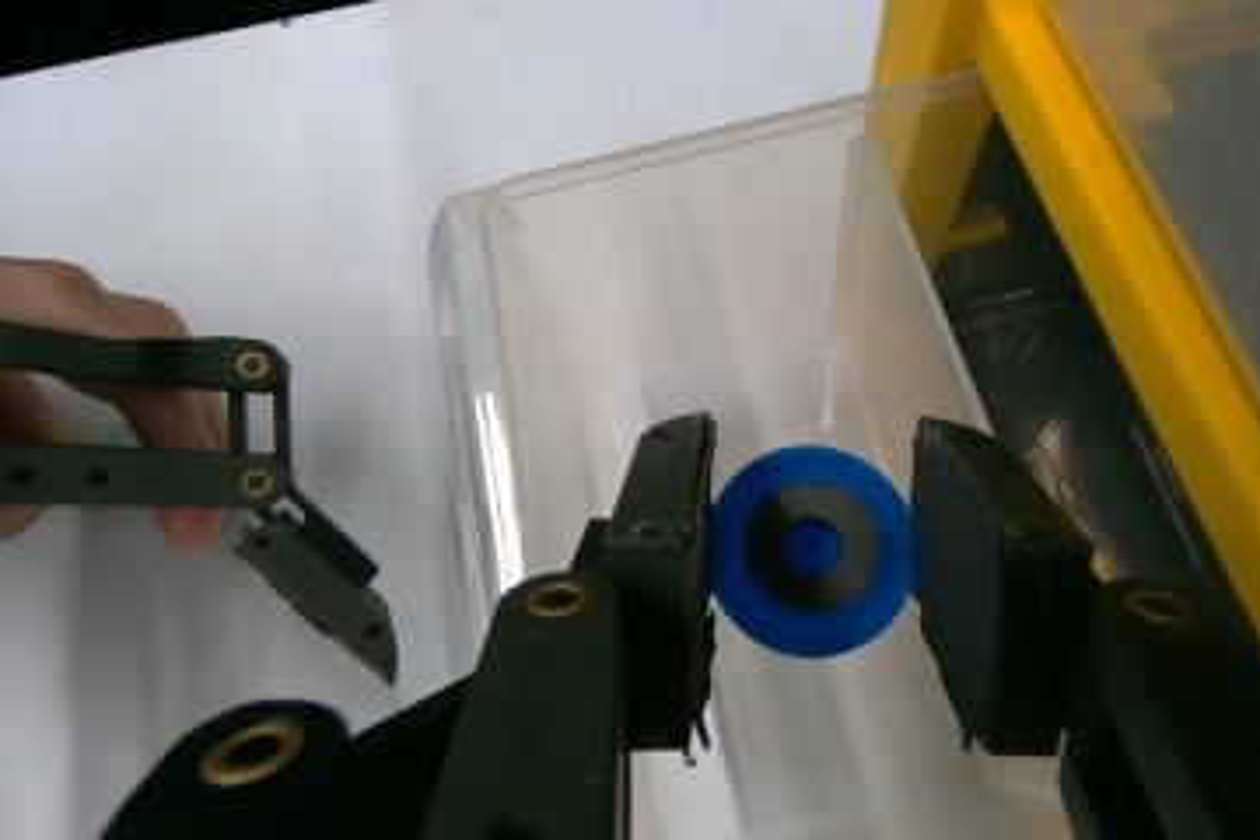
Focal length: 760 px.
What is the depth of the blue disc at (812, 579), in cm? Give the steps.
Physical size ≈ 2.4 cm
Edges: (812, 446), (812, 656)
Apparent size = 656 - 446 = 210 px
Depth = focal length · physical size / apparent size = 760 · 2.4 / 210 = 8.7 cm
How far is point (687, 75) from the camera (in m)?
0.279
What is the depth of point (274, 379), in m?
0.148
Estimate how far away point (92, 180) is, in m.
0.263
